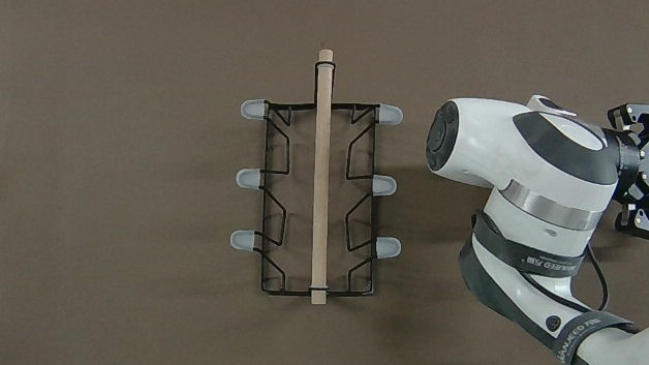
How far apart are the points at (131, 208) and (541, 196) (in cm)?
48.4
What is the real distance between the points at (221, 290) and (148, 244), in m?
0.104
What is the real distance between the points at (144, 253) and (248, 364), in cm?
18.2
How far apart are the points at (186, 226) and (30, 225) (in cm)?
18.7
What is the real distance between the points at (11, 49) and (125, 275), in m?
0.316
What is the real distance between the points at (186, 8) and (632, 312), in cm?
65.7
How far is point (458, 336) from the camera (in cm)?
84.2
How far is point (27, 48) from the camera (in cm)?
87.7
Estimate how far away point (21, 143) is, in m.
0.859
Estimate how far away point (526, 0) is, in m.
0.887
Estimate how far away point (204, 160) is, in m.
0.866
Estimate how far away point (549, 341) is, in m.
0.593
